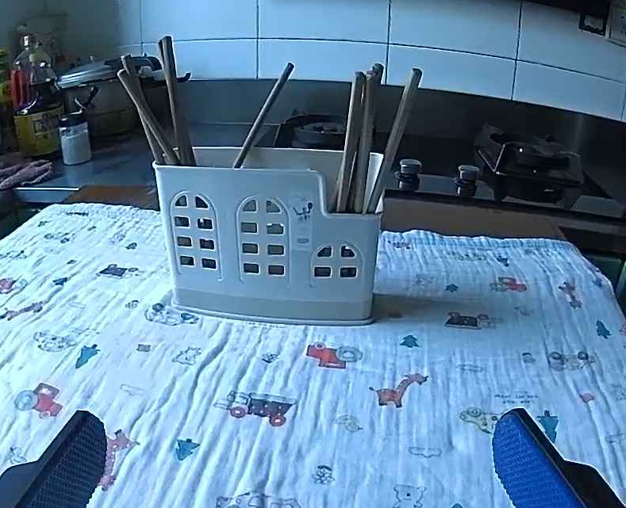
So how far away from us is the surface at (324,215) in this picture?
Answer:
I'd say 0.390 m.
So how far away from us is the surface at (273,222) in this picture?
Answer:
I'd say 0.397 m.
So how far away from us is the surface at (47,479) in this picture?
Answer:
I'd say 0.069 m.
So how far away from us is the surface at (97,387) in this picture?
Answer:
I'd say 0.345 m.
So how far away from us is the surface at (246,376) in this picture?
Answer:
I'd say 0.366 m.
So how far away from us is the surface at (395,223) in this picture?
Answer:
I'd say 0.658 m.
